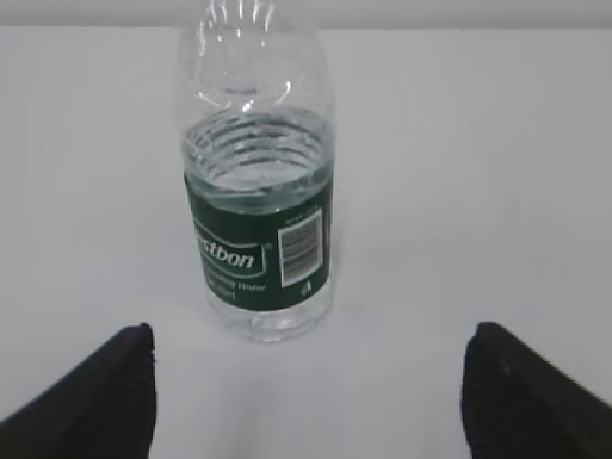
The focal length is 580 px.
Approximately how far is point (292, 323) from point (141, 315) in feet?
0.250

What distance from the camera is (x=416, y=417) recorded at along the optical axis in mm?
236

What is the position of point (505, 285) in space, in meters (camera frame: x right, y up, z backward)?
(0.098, -0.027, -0.287)

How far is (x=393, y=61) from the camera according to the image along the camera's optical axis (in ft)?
1.549

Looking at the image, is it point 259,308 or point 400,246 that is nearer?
point 259,308

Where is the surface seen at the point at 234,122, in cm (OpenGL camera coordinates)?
(-2.5, 3.7, -20.1)

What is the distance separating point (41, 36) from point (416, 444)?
0.490 metres

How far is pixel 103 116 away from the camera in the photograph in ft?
1.388

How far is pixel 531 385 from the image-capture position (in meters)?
0.090

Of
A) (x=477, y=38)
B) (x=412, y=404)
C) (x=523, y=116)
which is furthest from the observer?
(x=477, y=38)

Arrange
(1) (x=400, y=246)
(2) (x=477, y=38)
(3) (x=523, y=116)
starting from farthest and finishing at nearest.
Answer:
(2) (x=477, y=38)
(3) (x=523, y=116)
(1) (x=400, y=246)

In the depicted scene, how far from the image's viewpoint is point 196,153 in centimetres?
20.8

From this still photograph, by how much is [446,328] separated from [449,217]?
8.0 cm

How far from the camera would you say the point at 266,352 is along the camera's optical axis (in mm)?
262

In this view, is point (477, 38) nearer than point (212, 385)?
No

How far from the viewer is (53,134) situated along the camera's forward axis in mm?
407

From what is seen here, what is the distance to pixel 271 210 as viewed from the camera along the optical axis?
212 millimetres

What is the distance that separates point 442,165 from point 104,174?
0.211 m

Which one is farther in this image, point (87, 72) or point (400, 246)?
point (87, 72)

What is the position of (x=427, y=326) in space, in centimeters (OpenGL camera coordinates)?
(5.6, -4.5, -27.0)

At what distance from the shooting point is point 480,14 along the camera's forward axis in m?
0.525

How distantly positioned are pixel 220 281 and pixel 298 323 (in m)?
0.042

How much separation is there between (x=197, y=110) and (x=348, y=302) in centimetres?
12.5
